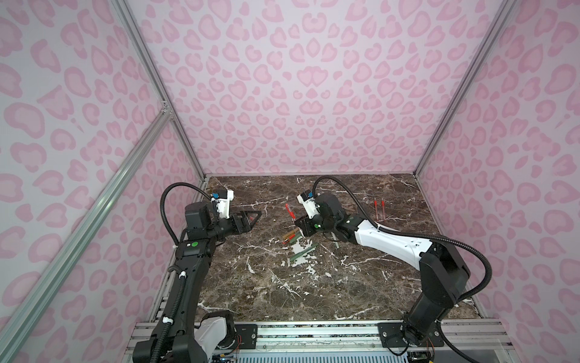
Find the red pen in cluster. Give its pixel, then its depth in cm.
(286, 241), 97.2 cm
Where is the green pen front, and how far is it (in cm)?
(315, 245), 96.0 cm
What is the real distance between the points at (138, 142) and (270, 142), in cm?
53.7
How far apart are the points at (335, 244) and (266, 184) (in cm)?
47.8
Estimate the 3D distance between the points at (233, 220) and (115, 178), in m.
0.373
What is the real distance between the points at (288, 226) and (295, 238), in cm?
7.2
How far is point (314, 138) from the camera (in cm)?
110.4
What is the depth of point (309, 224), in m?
0.756
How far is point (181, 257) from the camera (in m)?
0.536
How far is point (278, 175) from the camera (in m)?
1.231
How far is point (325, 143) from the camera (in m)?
1.122
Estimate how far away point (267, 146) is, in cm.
113.6
